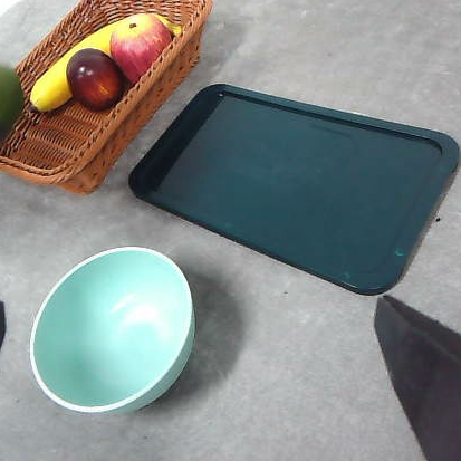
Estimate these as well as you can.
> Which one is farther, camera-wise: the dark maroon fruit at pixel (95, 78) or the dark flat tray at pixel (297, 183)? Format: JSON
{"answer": "dark maroon fruit"}
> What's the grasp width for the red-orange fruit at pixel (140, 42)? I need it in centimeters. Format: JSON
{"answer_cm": 6.5}
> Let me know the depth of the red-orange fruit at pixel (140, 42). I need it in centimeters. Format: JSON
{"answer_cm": 53.2}
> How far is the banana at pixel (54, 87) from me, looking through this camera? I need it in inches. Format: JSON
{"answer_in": 22.5}
